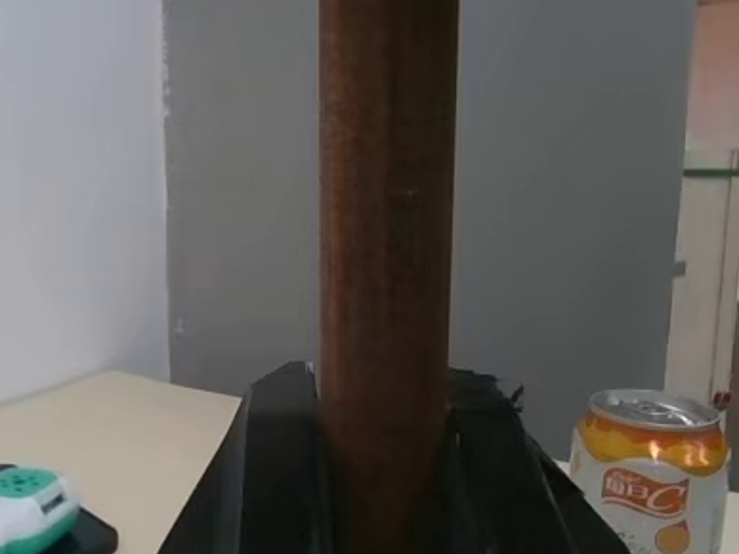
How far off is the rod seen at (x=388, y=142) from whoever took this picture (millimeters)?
69 mm from the camera.

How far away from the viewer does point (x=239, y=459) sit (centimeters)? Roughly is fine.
The camera is 7 cm from point (x=239, y=459).

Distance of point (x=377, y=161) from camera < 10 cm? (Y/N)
Y.

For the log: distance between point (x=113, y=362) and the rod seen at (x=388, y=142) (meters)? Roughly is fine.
They're about 0.82 m apart.

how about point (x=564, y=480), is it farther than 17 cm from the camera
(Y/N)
N.

